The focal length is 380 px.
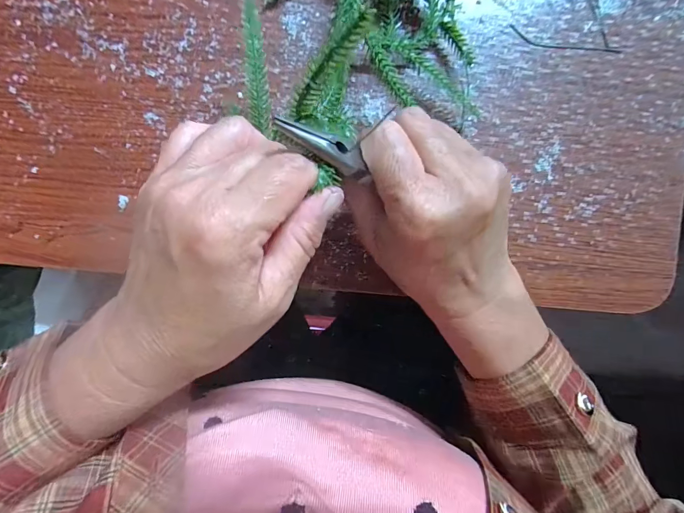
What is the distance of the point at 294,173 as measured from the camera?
145mm

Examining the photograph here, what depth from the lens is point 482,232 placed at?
17.0 cm

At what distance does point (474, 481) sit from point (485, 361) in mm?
59

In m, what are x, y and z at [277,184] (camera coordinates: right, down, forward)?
(-0.024, -0.027, 0.140)

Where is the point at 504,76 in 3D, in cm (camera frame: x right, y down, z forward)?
(10.3, -11.5, 23.9)

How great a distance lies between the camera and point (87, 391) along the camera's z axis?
0.154m

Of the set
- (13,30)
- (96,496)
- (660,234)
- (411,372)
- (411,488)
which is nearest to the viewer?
(96,496)

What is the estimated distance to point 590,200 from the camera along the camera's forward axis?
247 millimetres

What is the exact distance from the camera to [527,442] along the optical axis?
22.0 cm

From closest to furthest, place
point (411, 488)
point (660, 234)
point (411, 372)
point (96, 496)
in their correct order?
1. point (96, 496)
2. point (411, 488)
3. point (660, 234)
4. point (411, 372)

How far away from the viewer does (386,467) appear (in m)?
0.178

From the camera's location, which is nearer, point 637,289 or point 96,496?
point 96,496

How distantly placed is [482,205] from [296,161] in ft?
0.261

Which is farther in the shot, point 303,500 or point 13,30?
point 13,30

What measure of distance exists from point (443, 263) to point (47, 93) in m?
0.254

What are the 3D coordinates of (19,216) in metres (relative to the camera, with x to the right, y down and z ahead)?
(-0.199, -0.025, 0.231)

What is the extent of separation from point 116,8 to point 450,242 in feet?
0.798

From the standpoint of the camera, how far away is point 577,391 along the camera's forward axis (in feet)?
0.679

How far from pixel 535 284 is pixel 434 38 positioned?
17.0cm

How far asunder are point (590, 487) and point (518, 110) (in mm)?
228

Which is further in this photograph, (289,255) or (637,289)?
(637,289)

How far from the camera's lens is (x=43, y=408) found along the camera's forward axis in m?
0.156

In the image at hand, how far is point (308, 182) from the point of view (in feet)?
0.492
